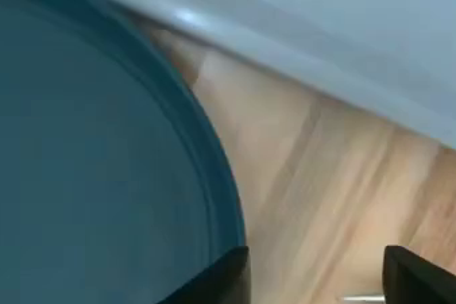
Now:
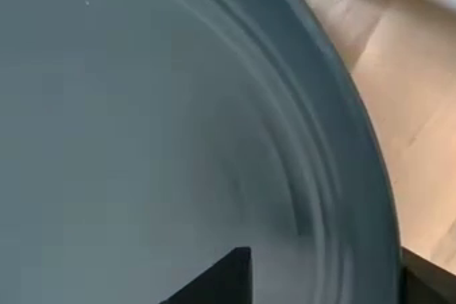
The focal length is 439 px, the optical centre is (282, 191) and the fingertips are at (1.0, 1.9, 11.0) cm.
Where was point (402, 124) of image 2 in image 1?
[229, 126]
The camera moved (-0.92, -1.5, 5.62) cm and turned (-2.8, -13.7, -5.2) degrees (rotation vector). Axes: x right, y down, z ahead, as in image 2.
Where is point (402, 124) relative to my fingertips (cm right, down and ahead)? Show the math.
Match in image 1: (229, 126)
Lens distortion: small
Without the rotation = (229, 126) rotated by (2.8, 13.7, 5.2) degrees = (342, 104)
Disparity in x = 342 − 402 = -60 px
Pixels from centre = 342 − 282 = 60 px
Depth = (focal length × move right − pixels from centre × move ahead) ÷ disparity = (439 × (-0.92) − 60 × 5.62) ÷ (-60) = (-403.88 − 337.2) ÷ (-60) = -741.08 ÷ (-60) = 12.4 cm
Right of the camera = (x − centre x) × depth ÷ focal length = (402 − 282) × 12.4 ÷ 439 = 3.4 cm
Down from the camera = (y − centre y) × depth ÷ focal length = (124 − 191) × 12.4 ÷ 439 = -1.9 cm
Offset = (right, down, depth) − fingertips = (3.4, -1.9, 12.4) − (1.0, 1.9, 11.0) = (2.4, -3.8, 1.4) cm
Between the fingers? no
